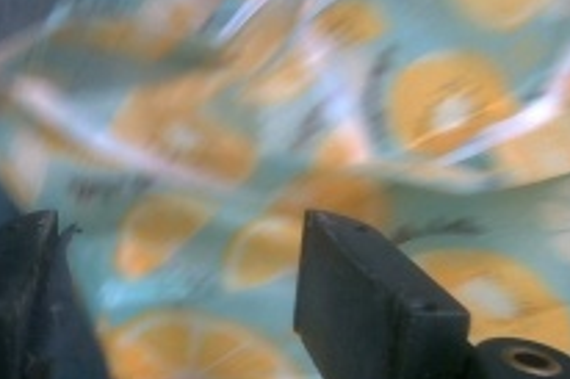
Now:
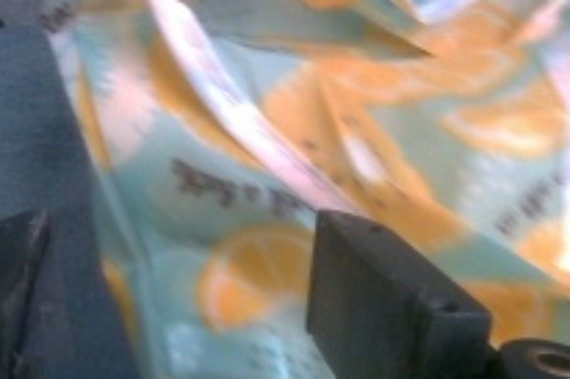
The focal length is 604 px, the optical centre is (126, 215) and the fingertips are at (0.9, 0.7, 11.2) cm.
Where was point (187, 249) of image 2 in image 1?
[102, 237]
